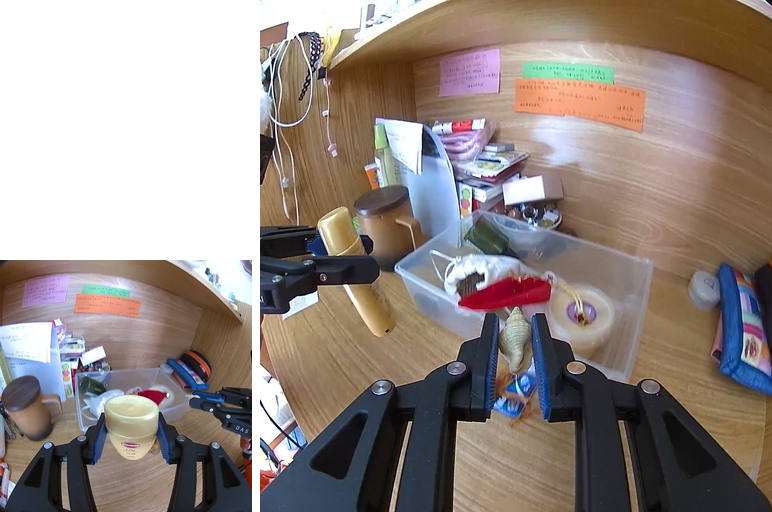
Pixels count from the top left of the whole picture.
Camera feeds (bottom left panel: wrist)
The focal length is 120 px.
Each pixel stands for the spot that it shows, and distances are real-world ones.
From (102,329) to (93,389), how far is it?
0.202 meters

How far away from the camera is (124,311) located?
0.325 meters

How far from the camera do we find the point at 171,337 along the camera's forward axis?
446 mm

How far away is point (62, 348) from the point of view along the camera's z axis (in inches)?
9.41

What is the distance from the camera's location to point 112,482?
0.533ft

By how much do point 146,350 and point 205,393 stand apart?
32.3cm

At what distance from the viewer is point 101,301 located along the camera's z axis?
0.282 meters

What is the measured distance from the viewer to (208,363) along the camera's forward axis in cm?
39.9

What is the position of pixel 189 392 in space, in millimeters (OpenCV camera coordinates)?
(248, 27, 425)

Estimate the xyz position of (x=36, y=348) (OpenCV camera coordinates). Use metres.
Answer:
(-0.159, -0.064, 0.158)

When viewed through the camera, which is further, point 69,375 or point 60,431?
point 69,375

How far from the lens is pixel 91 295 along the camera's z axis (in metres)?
0.259

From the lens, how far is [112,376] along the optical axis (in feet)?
1.055

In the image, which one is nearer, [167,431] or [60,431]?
[167,431]

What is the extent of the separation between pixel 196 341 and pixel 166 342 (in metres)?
0.170

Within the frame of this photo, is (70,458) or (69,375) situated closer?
(70,458)

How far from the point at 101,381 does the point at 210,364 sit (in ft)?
1.481

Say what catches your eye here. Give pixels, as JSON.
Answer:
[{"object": "clear bin", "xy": [125, 380]}]
